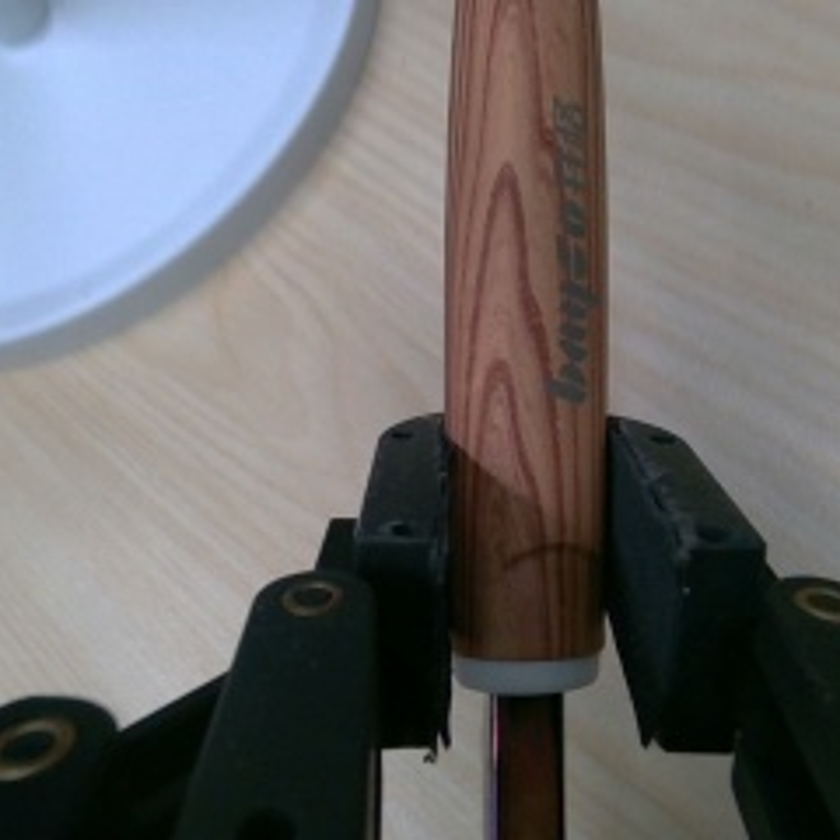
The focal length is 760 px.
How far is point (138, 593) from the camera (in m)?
0.171
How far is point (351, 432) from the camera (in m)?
0.172
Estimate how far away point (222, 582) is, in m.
0.168
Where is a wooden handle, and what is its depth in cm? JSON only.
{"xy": [526, 166], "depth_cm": 8.8}
